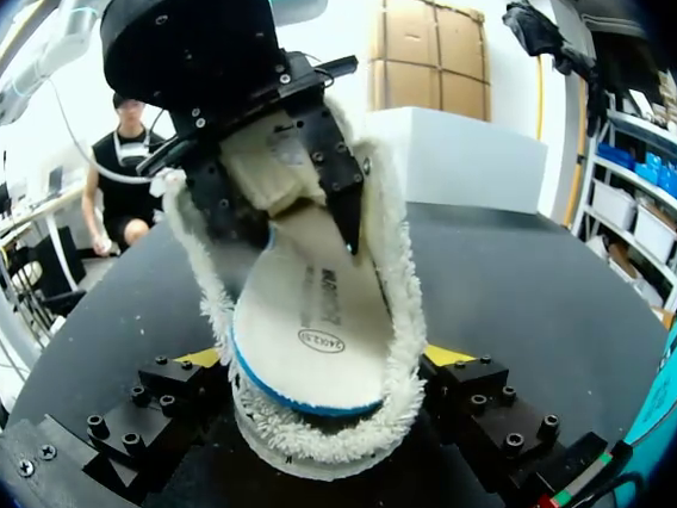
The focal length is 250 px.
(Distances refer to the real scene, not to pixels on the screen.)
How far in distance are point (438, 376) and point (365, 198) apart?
8.6 centimetres

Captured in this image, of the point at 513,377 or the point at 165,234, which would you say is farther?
the point at 165,234

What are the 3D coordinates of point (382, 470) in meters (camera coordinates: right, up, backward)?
(0.019, -0.086, -0.072)

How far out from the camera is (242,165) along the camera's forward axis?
126mm

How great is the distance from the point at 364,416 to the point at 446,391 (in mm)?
28

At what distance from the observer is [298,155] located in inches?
4.95

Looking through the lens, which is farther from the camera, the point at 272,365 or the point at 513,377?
the point at 513,377

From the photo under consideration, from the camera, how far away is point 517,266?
211 millimetres

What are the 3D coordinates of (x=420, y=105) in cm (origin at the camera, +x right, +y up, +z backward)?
(48.1, 85.6, -122.6)

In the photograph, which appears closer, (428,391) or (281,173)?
(428,391)

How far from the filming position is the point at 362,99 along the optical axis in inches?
51.52

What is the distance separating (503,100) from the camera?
3.766 feet

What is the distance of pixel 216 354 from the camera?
88mm

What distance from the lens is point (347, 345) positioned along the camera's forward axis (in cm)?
9.2

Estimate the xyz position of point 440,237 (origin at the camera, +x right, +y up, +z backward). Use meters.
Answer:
(0.111, 0.018, -0.260)

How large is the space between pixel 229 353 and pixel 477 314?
155 millimetres

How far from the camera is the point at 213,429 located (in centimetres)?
8.2

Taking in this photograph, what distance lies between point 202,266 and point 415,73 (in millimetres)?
1560

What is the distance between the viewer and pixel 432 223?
0.295 meters

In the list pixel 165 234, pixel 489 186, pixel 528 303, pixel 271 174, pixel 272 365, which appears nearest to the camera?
pixel 272 365

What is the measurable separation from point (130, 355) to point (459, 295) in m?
0.230

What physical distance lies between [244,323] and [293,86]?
0.112m

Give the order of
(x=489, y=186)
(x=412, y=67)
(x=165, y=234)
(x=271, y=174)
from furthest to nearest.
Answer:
1. (x=412, y=67)
2. (x=489, y=186)
3. (x=165, y=234)
4. (x=271, y=174)
